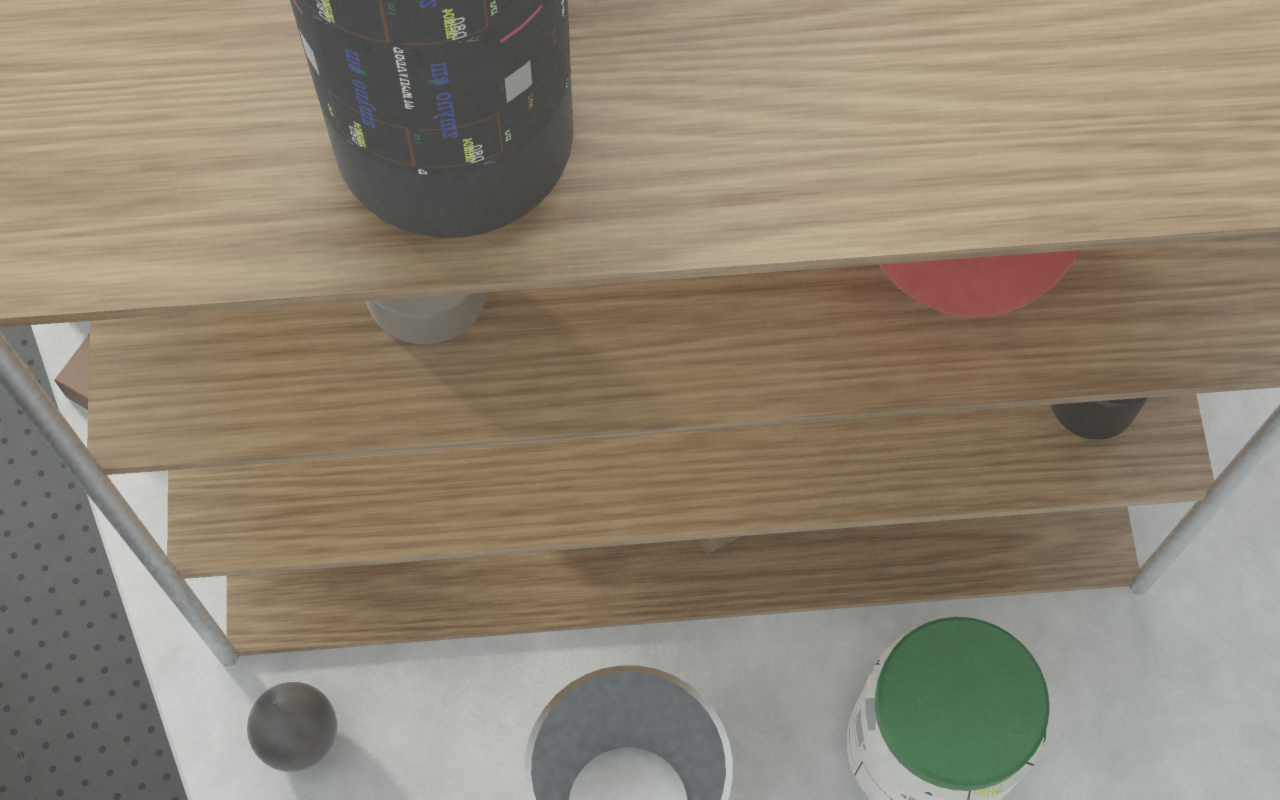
Determine whether pixel (297, 546) is positioned at a distance of less than 180 cm from the camera. Reply YES or NO.
YES.
So how far away from us is the ball near (292, 726) in this picture?
89.8 cm.
What's the z-distance of pixel (365, 592) from the camera?
96.0 cm.
Does the jar near (949, 715) lie farther from the camera than pixel (649, 162)? Reply YES or NO.
YES.
